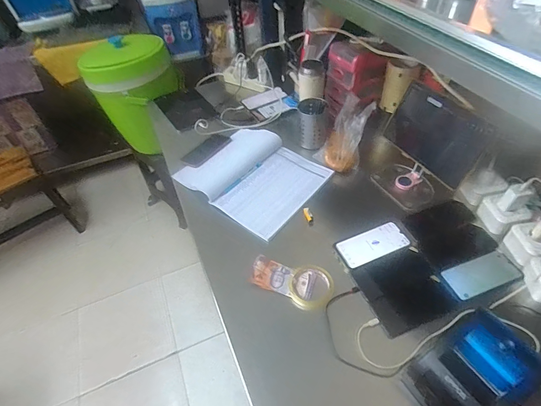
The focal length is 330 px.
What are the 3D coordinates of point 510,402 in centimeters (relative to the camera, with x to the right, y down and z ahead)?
(35.0, 29.0, 47.1)

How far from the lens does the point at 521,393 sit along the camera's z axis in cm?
47.1

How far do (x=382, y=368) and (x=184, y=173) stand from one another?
0.704 m

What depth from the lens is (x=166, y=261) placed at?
1.896 metres

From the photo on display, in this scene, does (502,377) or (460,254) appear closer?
(502,377)

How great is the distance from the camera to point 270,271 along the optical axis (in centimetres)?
72.1

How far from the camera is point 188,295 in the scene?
1496 millimetres

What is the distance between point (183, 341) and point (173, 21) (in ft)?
5.387

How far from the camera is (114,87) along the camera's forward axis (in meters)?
1.261

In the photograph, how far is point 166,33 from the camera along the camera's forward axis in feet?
5.968

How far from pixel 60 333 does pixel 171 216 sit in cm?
78.3

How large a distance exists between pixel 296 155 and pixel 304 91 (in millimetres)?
201

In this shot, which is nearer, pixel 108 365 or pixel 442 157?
pixel 442 157

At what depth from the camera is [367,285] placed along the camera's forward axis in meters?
0.699

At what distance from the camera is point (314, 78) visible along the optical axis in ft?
3.172

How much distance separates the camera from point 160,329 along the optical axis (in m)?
1.413

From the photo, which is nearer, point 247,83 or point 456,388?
point 456,388

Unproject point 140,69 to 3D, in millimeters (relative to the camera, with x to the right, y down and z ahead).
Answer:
(-483, -500, 1225)

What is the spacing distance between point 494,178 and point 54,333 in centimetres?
175.7

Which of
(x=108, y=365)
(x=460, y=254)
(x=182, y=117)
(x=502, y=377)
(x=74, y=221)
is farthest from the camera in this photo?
(x=74, y=221)

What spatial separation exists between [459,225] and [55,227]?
179.3 centimetres

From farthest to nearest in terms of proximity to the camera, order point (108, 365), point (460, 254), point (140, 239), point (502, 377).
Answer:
point (140, 239) > point (108, 365) > point (460, 254) > point (502, 377)

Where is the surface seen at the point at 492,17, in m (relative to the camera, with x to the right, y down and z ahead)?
(0.375, -0.313, 0.547)
